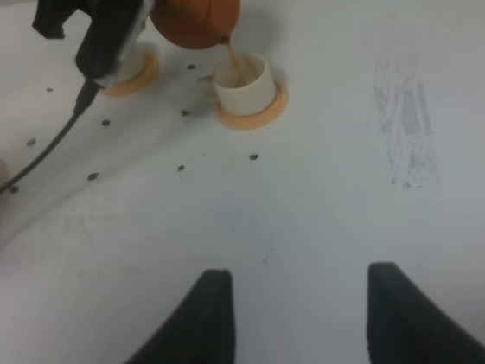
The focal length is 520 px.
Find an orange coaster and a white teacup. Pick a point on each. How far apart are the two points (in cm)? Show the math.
Orange coaster: at (127, 87), depth ~ 57.5 cm
White teacup: at (245, 100), depth ~ 48.5 cm
Difference in the image plane ~ 13.6 cm
Depth difference = 57.5 - 48.5 = 9.0 cm
Straight-line distance = sqrt(difference in the image plane**2 + depth difference**2) = sqrt(13.6**2 + 9.0**2) = 16.3 cm
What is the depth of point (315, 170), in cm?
45.2
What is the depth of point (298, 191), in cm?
44.2
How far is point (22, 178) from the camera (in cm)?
52.4
